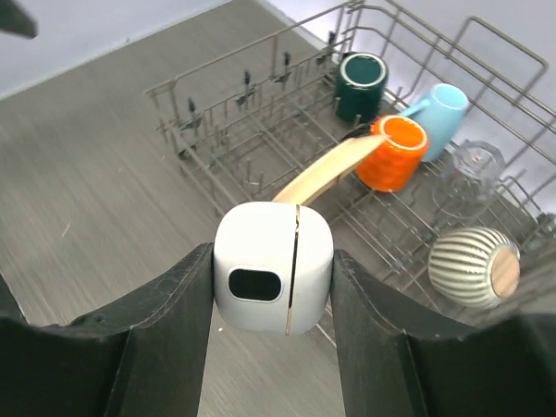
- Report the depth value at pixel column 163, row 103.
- 0.670 m.
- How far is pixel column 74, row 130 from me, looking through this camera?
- 0.628 m.
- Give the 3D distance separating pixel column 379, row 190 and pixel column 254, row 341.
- 0.306 m.
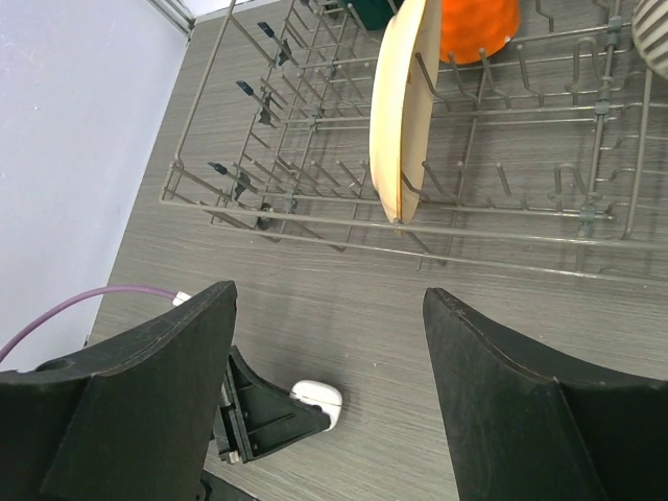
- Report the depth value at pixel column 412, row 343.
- 0.410 m.
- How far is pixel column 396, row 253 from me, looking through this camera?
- 0.440 m.
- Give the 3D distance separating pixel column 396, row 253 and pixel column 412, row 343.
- 0.096 m.
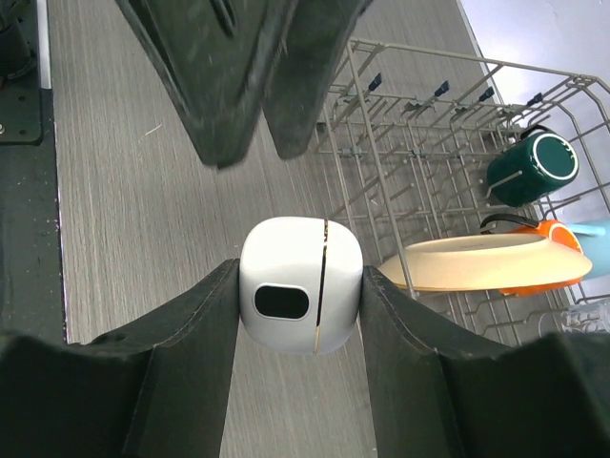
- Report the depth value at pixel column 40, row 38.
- 0.422 m.
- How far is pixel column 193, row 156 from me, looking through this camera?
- 0.446 m.
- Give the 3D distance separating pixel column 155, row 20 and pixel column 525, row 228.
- 0.482 m.
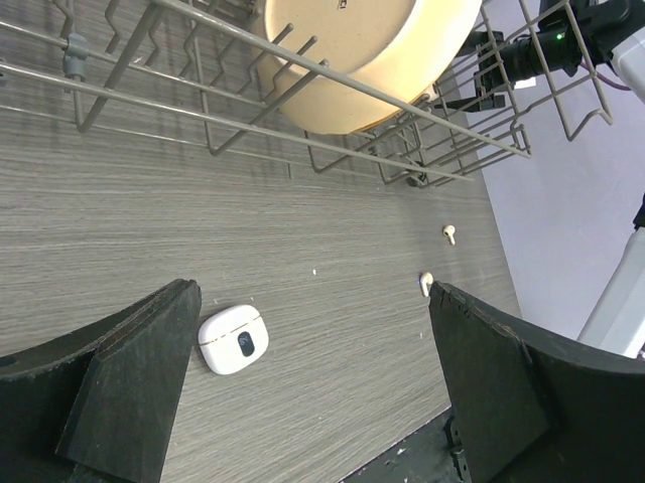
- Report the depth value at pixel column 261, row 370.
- 0.323 m.
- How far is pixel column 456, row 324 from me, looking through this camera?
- 0.123 m.
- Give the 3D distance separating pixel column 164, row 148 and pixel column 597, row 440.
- 0.322 m.
